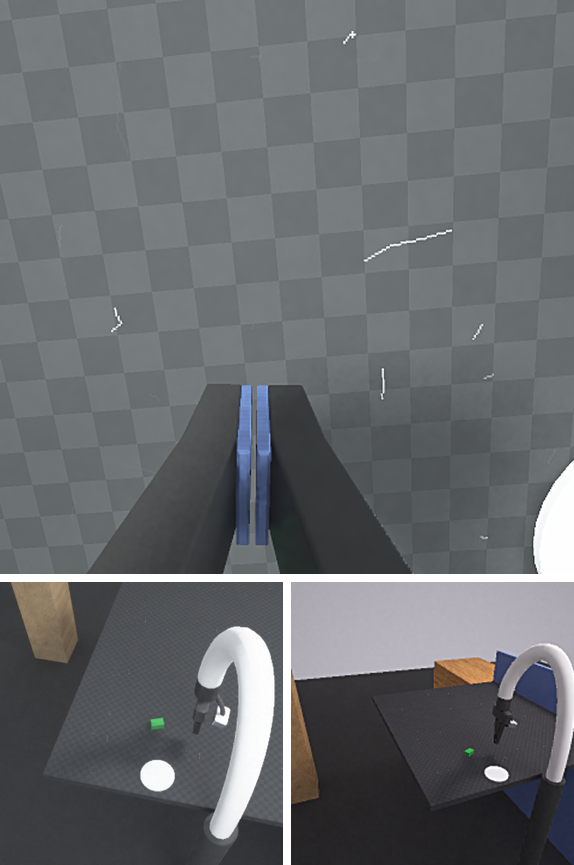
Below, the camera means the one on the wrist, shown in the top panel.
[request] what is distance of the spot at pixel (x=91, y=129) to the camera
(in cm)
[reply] The spot at pixel (x=91, y=129) sits about 13.1 centimetres away.
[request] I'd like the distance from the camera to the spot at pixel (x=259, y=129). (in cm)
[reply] Maybe 13.3 centimetres.
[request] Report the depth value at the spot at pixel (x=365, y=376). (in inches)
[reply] Estimated at 6.1 inches.
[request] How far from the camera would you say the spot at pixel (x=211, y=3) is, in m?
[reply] The depth is 0.124 metres.
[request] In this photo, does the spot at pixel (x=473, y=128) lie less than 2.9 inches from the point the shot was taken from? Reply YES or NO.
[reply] NO.
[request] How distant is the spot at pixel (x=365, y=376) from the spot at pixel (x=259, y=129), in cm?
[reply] I get 8.3 centimetres.
